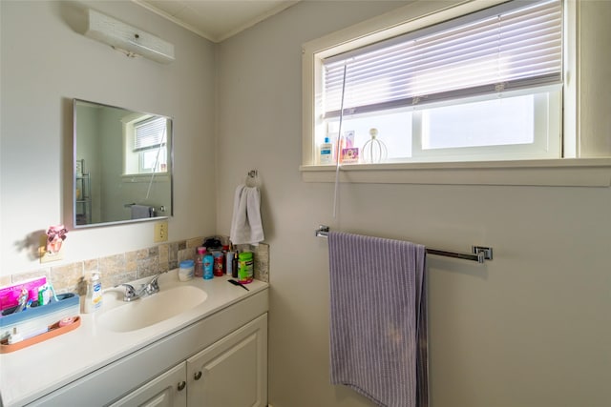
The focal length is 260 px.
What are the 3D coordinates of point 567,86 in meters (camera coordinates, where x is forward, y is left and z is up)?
(0.86, -0.87, 0.39)

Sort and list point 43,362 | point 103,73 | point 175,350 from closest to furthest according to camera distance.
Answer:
point 43,362
point 175,350
point 103,73

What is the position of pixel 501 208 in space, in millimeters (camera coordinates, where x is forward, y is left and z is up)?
(903, -682, -17)

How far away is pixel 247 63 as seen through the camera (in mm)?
1592

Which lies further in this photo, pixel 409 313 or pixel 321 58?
pixel 321 58

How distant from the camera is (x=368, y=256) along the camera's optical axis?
1.10 m

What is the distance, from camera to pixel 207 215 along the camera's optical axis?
178 cm

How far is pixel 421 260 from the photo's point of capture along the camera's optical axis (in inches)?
38.5

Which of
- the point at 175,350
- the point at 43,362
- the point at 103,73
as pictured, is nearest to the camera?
the point at 43,362

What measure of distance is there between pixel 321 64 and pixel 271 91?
0.32 metres

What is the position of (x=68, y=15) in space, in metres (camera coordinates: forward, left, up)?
(1.15, 1.05, 0.83)

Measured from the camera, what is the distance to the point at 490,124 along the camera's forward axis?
1020 mm

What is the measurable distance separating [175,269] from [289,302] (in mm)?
731

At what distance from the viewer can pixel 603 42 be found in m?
0.76

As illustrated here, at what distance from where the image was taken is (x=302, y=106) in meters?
1.36

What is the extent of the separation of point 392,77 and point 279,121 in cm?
62

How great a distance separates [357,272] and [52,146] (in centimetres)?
143

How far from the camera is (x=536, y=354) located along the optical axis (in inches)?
34.4

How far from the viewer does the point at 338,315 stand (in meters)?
1.19

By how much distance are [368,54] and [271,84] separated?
22.0 inches

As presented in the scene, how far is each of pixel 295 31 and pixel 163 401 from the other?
1810 mm

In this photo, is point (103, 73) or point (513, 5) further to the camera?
point (103, 73)

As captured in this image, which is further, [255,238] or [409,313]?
[255,238]
